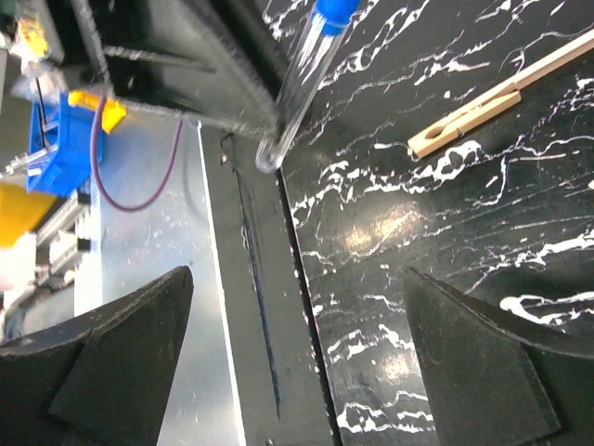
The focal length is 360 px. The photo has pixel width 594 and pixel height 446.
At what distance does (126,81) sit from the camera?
0.153 metres

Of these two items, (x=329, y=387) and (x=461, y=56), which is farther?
(x=329, y=387)

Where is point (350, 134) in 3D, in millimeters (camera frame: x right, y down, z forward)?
(52, -97, 382)

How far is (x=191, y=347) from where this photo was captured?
1.590 ft

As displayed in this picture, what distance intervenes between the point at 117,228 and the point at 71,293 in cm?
22.1

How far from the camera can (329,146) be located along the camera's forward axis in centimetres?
39.6

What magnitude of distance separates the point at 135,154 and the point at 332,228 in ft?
1.560

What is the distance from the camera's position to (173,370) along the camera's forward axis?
0.126 metres

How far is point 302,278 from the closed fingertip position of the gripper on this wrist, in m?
0.246

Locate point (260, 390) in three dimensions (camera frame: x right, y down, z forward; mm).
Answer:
(-45, 180, 399)

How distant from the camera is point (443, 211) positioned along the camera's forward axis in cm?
30.9

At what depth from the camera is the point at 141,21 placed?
0.140 metres

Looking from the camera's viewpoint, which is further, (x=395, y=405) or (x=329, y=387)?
(x=329, y=387)

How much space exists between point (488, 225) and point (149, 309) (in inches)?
10.37

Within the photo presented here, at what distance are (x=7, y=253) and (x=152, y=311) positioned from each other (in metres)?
1.017

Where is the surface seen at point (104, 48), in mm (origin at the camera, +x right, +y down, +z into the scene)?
(-77, -70, 141)

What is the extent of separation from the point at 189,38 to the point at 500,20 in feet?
0.950

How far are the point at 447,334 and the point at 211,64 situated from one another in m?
0.121

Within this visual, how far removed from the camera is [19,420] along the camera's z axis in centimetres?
6.0

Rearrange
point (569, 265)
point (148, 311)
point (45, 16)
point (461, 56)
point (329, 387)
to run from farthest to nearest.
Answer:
point (329, 387), point (461, 56), point (569, 265), point (45, 16), point (148, 311)

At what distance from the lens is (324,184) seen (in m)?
0.393

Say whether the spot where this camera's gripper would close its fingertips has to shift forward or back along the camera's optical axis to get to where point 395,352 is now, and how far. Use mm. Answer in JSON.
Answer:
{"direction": "forward", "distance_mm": 166}

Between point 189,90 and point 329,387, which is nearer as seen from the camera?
point 189,90

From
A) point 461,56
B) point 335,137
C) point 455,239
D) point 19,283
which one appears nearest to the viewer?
point 455,239

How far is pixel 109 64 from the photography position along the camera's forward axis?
0.145 meters

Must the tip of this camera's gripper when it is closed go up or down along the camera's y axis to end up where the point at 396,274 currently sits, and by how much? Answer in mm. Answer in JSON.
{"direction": "down", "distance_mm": 23}

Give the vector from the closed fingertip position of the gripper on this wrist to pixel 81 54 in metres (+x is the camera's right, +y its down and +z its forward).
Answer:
(-0.090, -0.091, 0.001)
